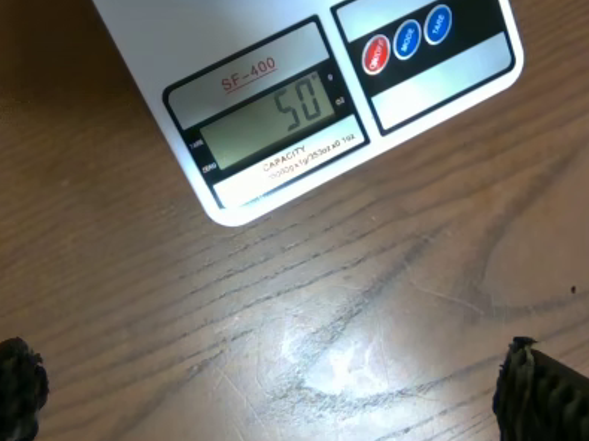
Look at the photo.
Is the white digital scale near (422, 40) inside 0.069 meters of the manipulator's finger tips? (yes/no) no
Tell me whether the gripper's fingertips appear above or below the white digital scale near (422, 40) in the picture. below
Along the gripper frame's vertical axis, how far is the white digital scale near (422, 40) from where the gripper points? 0.046 meters up
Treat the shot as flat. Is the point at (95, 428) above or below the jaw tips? below
